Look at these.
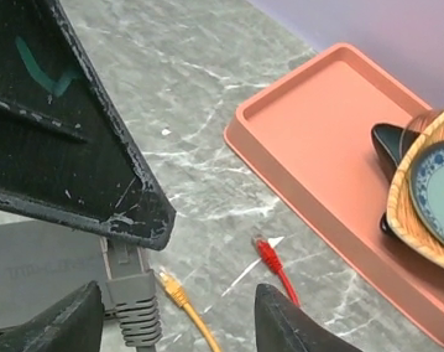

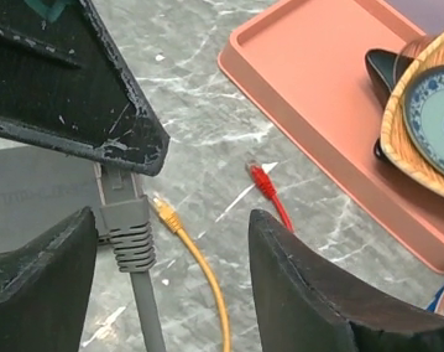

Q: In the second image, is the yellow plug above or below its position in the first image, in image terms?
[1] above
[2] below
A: 1
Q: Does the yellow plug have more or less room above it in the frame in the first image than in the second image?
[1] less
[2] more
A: 2
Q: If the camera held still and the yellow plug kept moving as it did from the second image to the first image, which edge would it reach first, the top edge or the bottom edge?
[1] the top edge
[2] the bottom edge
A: 2
